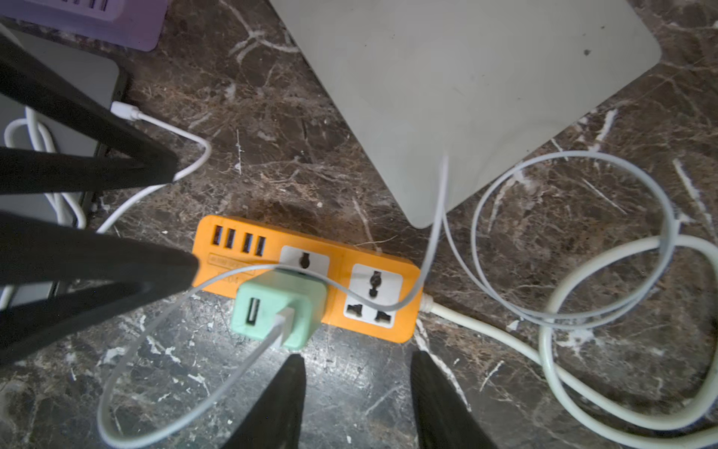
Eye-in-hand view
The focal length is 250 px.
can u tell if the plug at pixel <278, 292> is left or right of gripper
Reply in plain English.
My answer: left.
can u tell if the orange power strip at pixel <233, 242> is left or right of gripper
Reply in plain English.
The answer is left.
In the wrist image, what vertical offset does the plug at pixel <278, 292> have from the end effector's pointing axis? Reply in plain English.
Just 0.002 m up.
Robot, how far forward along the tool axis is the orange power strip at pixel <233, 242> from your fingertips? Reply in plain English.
Looks like 0.088 m.
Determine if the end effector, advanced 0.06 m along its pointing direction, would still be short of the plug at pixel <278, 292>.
No
